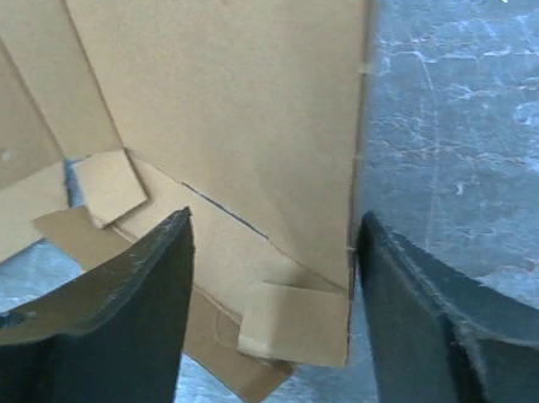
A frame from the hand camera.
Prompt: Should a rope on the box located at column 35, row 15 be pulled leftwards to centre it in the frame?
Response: no

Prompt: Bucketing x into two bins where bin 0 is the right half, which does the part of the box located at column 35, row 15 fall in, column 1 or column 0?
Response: column 1

